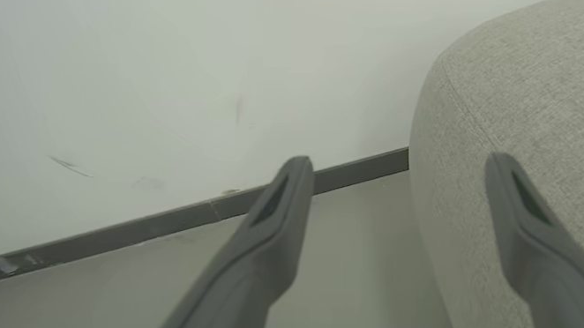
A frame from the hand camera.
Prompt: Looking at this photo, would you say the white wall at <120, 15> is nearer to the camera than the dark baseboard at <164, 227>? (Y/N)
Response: Y

